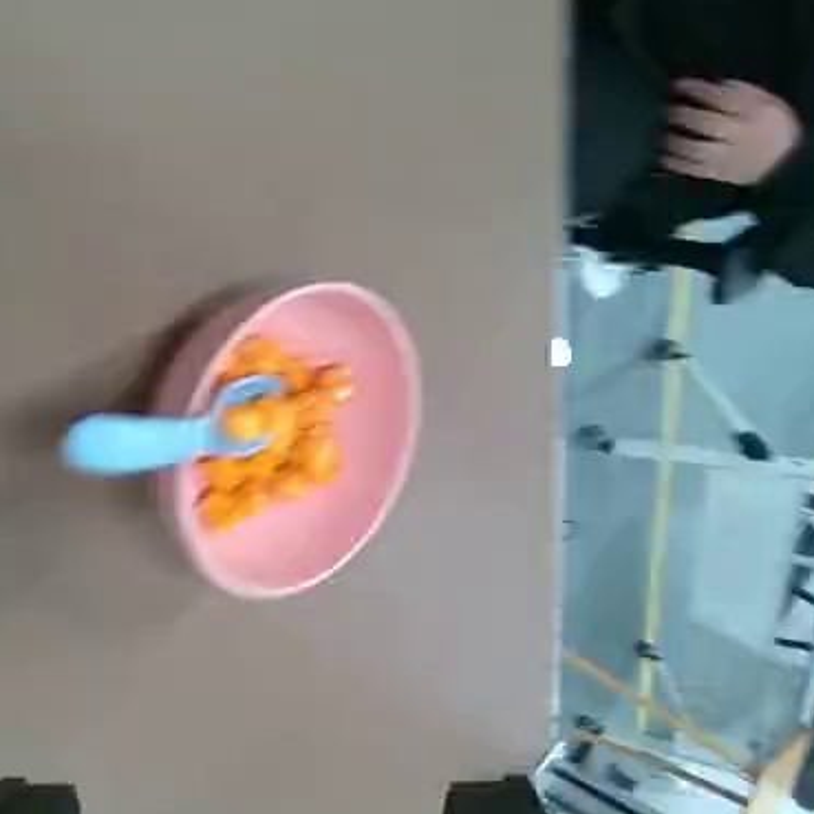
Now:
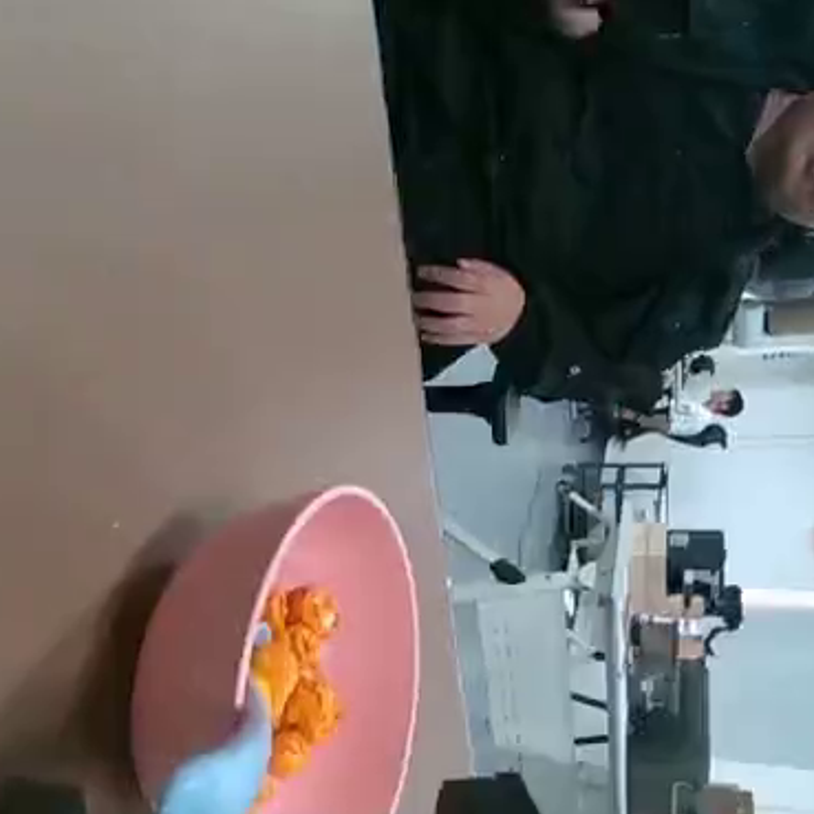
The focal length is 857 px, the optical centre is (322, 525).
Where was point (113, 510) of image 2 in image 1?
[167, 271]
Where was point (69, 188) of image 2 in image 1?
[157, 21]
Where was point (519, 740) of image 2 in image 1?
[714, 618]
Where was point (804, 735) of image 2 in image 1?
out of view
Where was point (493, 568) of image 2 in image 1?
[738, 438]
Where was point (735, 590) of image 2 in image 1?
out of view
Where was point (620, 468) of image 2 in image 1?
out of view
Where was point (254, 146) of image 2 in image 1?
out of view
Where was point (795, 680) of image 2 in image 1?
out of view
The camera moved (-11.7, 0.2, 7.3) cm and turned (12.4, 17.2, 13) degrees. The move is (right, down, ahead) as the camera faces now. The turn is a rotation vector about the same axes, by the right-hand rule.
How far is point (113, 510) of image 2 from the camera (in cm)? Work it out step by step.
Match in image 1: (167, 271)
Lens distortion: small
With the camera's turn undone = (167, 271) rotated by (-12.4, -17.2, -13) degrees = (-149, 521)
Disparity in x = -149 − 113 = -262 px
Pixels from centre = -149 − 322 = -471 px
Depth = (focal length × move right − pixels from centre × move ahead) / disparity = (857 × (-11.7) − (-471) × 7.3) / (-262) = (-10026.9 − (-3438.3)) / (-262) = -6588.6 / (-262) = 25.1 cm
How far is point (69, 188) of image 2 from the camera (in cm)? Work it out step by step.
Match in image 1: (157, 21)
Lens distortion: small
With the camera's turn undone = (157, 21) rotated by (-12.4, -17.2, -13) degrees = (-200, 279)
Disparity in x = -200 − 69 = -269 px
Pixels from centre = -200 − 322 = -522 px
Depth = (focal length × move right − pixels from centre × move ahead) / disparity = (857 × (-11.7) − (-522) × 7.3) / (-269) = (-10026.9 − (-3810.6)) / (-269) = -6216.3 / (-269) = 23.1 cm
